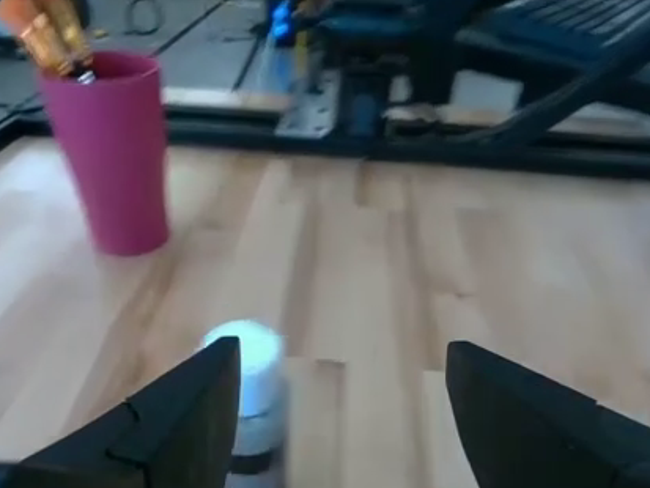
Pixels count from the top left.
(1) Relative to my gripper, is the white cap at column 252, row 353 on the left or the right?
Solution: left
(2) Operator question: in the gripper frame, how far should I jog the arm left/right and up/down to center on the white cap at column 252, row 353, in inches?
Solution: It's 1.0 in to the left and 1.1 in down.
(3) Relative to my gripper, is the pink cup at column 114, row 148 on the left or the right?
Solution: left
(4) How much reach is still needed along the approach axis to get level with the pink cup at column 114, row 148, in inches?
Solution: That'd be 9.5 in.
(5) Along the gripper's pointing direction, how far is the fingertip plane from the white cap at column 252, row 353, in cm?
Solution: 5.3 cm ahead.
